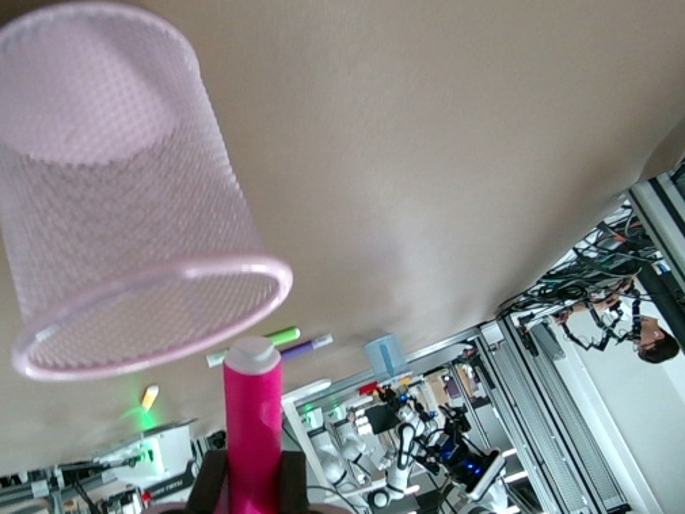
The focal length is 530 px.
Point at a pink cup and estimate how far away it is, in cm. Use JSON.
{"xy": [113, 182], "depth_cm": 13.7}
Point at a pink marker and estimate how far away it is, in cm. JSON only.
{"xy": [251, 468], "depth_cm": 14.4}
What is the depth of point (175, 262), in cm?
12.9
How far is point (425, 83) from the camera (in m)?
0.273
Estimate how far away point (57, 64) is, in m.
0.150
